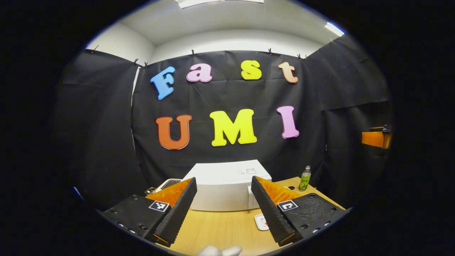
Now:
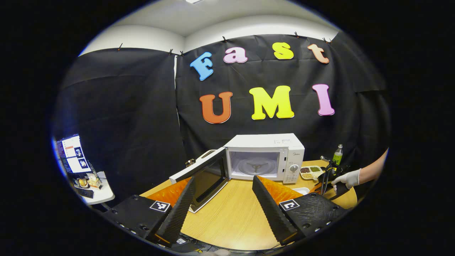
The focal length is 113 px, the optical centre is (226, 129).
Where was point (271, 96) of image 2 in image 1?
[232, 121]
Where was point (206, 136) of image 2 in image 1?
[164, 162]
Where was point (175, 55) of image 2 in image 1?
[139, 67]
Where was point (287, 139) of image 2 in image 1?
[251, 168]
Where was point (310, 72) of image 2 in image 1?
[277, 93]
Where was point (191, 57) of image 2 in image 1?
[153, 70]
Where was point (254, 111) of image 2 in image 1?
[214, 137]
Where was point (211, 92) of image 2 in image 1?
[168, 114]
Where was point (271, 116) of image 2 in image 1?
[232, 142]
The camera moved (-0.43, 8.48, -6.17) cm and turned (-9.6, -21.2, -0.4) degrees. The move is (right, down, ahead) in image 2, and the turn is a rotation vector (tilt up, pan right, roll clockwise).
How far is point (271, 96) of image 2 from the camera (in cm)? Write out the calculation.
Same point in image 1: (232, 121)
Lens distortion: too large to triangulate
Depth by eye: about 80.4 cm
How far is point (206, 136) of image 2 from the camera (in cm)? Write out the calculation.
Same point in image 1: (164, 162)
Lens distortion: too large to triangulate
Depth by eye: about 99.6 cm
